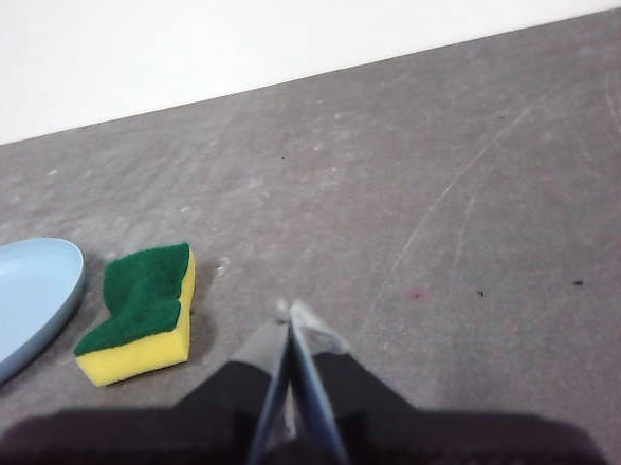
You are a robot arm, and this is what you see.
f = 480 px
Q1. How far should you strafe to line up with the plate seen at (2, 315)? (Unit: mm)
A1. left by 242mm

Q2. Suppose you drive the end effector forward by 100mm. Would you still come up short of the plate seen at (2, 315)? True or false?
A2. true

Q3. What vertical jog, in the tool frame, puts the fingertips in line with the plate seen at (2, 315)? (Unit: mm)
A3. down by 145mm

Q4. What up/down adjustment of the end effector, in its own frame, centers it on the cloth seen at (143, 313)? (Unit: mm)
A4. down by 92mm

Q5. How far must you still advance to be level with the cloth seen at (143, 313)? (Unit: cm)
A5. 15.1cm

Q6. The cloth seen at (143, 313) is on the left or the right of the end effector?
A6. left

